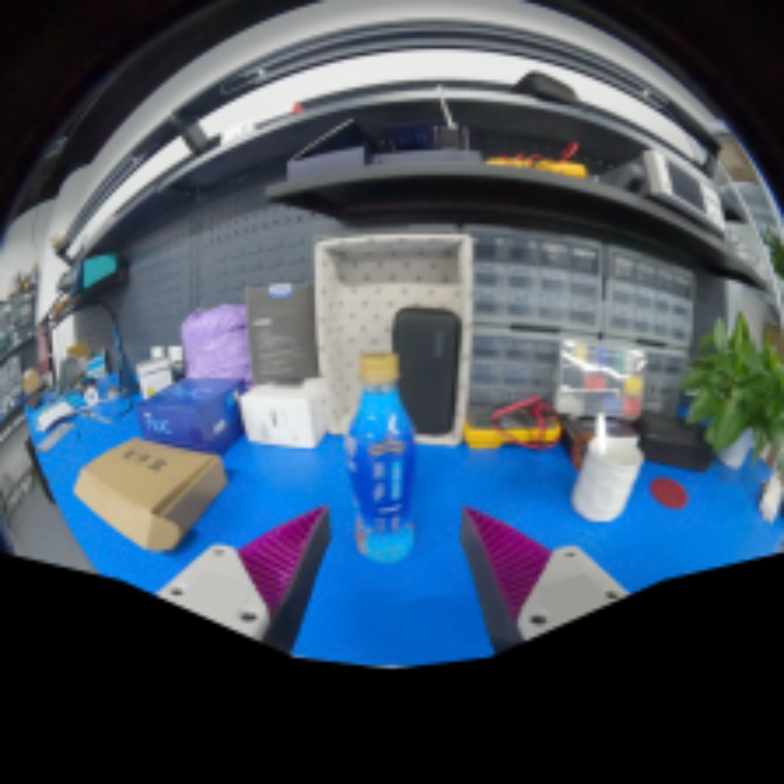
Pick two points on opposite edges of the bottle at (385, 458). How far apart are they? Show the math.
Real size ≈ 5.7 cm
Opposite edges: (348, 458), (414, 458)
Size in the image = 414 - 348 = 66 px
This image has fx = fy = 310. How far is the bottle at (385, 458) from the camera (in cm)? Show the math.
Depth = focal length * real size / size in the image = 310 * 5.7 / 66 = 26.8 cm
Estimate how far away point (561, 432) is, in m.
0.498
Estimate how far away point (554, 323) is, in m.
0.502
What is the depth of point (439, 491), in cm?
40.7
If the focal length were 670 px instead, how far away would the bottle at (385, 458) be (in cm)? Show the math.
Depth = focal length * real size / size in the image = 670 * 5.7 / 66 = 57.9 cm
